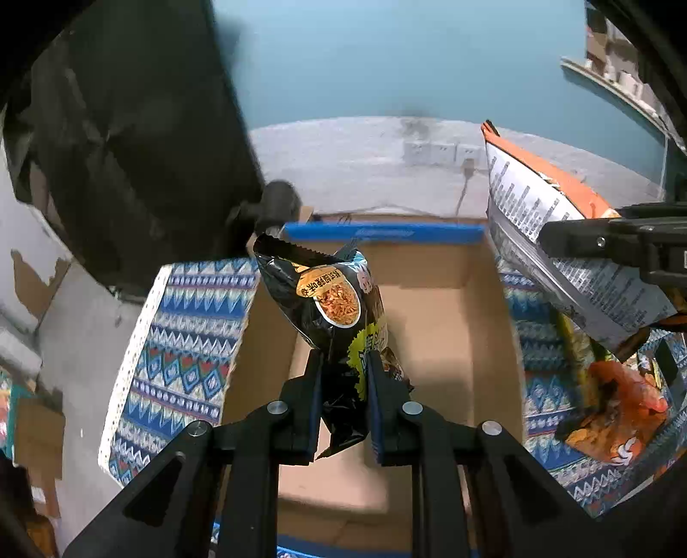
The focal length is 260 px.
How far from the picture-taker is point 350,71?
1.803ft

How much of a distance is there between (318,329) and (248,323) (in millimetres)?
143

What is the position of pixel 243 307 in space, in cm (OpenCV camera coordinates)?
(-14.5, 2.7, 37.1)

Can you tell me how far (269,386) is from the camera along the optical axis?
24.9 centimetres

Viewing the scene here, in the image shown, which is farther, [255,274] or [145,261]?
[145,261]

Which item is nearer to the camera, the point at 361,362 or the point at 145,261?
the point at 361,362

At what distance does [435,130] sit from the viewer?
0.667 metres

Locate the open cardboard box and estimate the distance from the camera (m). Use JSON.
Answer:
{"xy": [430, 326], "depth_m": 0.313}

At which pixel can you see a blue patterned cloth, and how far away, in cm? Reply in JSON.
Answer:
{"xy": [185, 344], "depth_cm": 34.6}

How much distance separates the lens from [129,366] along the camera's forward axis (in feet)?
1.026

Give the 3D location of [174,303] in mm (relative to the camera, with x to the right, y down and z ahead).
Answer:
(-288, 25, 389)

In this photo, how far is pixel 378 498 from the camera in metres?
0.205

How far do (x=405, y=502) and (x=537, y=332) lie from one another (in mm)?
270

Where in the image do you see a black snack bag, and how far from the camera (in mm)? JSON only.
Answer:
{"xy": [331, 301], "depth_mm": 104}

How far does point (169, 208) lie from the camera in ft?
1.568

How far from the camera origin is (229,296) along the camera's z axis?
0.382m

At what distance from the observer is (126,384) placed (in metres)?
0.295

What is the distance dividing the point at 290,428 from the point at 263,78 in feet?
2.832

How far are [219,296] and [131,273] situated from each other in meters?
0.418

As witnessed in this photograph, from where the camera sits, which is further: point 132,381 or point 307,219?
point 307,219
